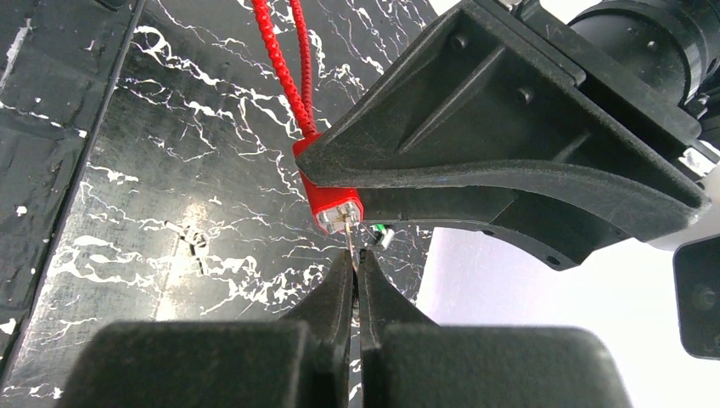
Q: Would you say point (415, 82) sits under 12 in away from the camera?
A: yes
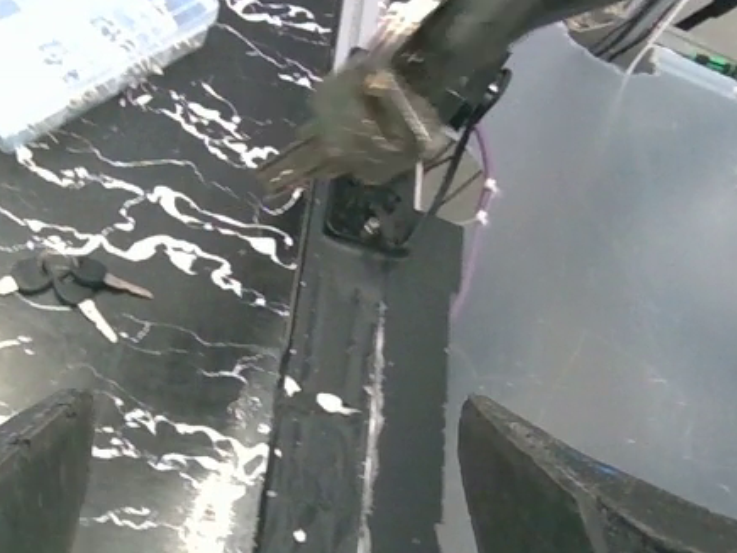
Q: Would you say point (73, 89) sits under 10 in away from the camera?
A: no
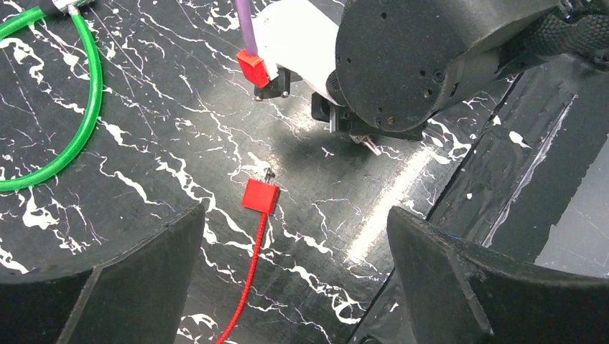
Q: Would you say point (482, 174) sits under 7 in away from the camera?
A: no
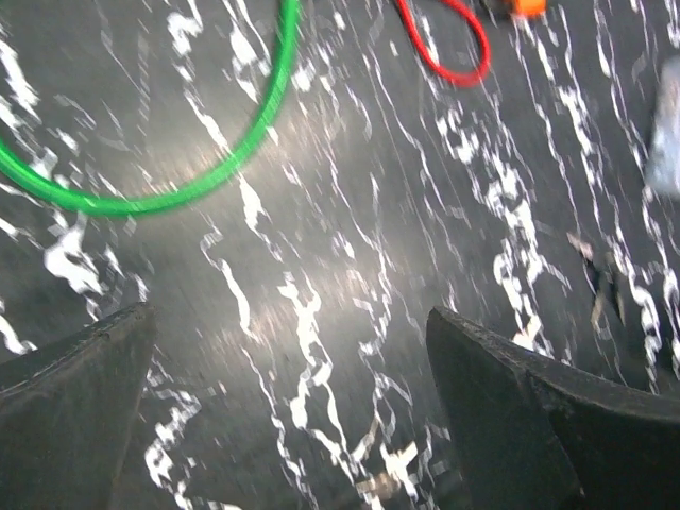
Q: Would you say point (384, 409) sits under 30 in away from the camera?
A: yes
